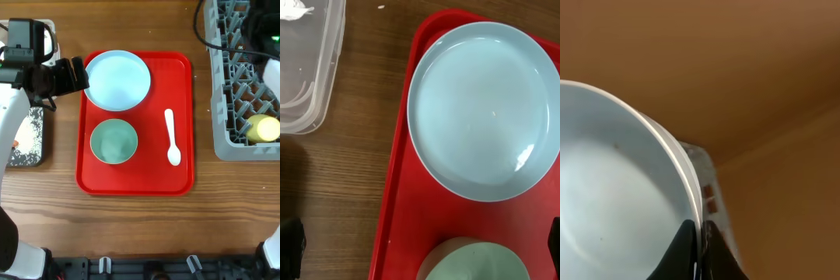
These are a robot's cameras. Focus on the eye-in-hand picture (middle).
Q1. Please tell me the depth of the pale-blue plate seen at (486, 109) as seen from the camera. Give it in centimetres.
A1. 27.5 cm.

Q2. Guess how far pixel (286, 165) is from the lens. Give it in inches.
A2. 9.2 in.

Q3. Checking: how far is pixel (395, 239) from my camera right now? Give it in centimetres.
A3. 25.6 cm.

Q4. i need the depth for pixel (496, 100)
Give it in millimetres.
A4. 278 mm.

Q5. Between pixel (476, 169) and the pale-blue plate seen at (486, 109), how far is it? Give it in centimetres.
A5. 6.6 cm.

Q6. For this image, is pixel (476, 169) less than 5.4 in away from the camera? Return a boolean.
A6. False

